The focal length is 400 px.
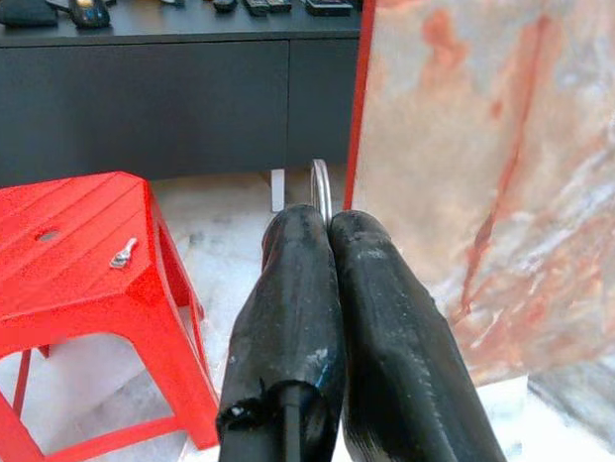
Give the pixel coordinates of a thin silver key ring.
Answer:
(321, 188)

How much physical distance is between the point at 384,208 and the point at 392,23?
0.465ft

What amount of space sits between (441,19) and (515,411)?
33.80 inches

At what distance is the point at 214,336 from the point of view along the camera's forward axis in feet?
3.047

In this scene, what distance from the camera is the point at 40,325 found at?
1.476 ft

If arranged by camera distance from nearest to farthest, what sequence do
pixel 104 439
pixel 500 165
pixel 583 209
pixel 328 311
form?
pixel 328 311 < pixel 500 165 < pixel 583 209 < pixel 104 439

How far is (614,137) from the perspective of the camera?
0.338m

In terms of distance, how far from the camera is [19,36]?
29.54 inches

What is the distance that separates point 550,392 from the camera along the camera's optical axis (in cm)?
87.4

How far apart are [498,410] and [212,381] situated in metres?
0.604

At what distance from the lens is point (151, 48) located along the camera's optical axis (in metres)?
0.797

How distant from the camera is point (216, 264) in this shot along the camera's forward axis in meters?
1.094

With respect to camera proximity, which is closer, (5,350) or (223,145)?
(5,350)

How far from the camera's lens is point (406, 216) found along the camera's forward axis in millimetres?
339

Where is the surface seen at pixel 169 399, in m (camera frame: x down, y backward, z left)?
(0.262, -0.619, 0.215)

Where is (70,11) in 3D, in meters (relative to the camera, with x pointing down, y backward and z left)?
(-0.461, -0.823, 0.497)

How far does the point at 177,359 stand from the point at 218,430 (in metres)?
0.558

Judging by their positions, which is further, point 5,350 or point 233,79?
point 233,79
